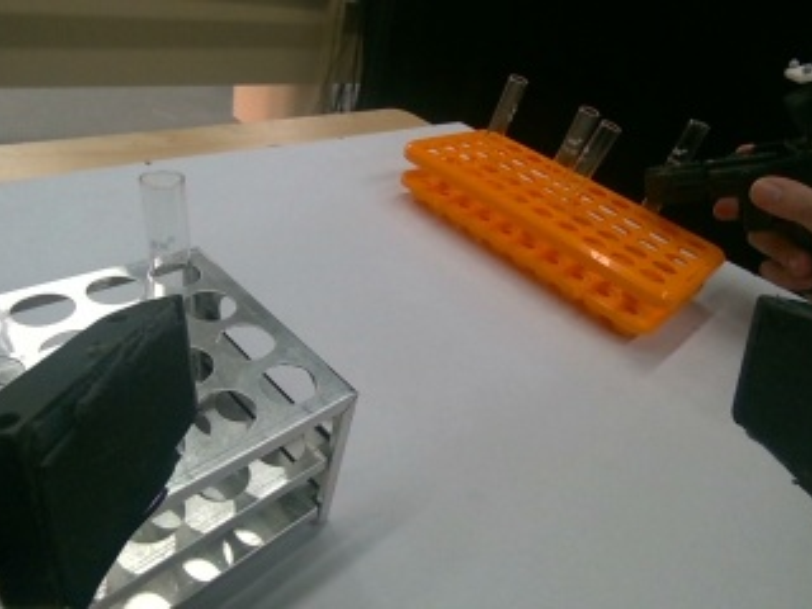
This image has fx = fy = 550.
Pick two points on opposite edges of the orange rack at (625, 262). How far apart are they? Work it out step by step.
Actual span: about 24.4 cm
Edge pixels: (407, 145), (687, 300)
Span in pixels = sqrt((687 - 407)^2 + (300 - 145)^2) = 320 px
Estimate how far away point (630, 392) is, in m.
0.34
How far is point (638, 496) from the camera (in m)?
0.27
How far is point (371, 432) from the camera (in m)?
0.27
